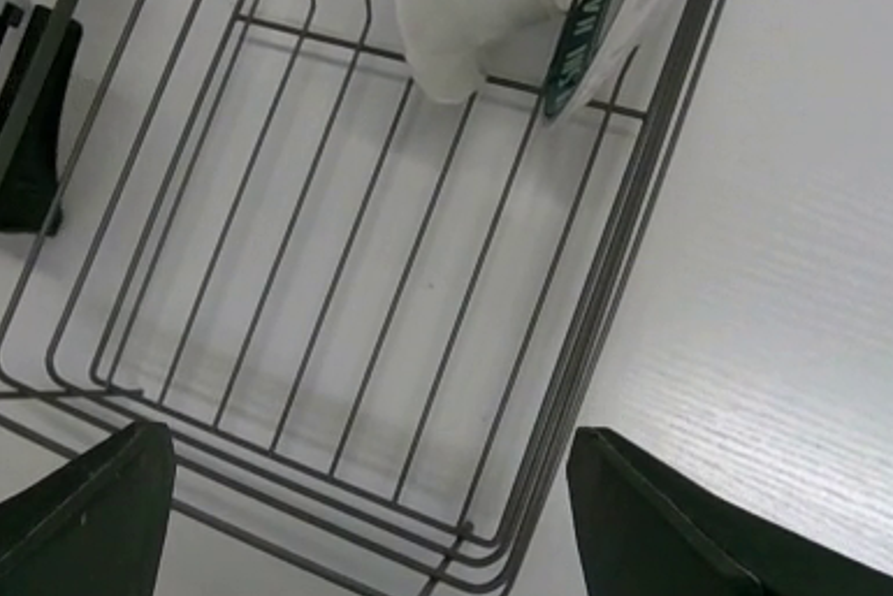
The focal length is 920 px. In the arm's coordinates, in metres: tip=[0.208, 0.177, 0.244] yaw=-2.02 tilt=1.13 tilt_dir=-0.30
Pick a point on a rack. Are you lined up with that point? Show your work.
Rack: at (339, 277)
Where the gripper would land if it went straight down: (540, 502)
Error right in the picture: about -0.090 m
Error up in the picture: about 0.106 m
Picture right, in the arm's axes = (cos(yaw), sin(yaw)) = (cos(-2.02), sin(-2.02)) = (-0.434, -0.901)
Picture up, in the arm's axes = (-sin(yaw), cos(yaw)) = (0.901, -0.434)
Move = error right * picture right + error up * picture up = -0.090 * (-0.434, -0.901) + 0.106 * (0.901, -0.434) = (0.135, 0.035) m
Target = tip + move = (0.208, 0.177) + (0.135, 0.035) = (0.343, 0.212) m
Length of the move = sqrt(0.135^2 + 0.035^2) = 0.139 m
Lined up (within 0.02 m)? 0.139 >= 0.02, so no
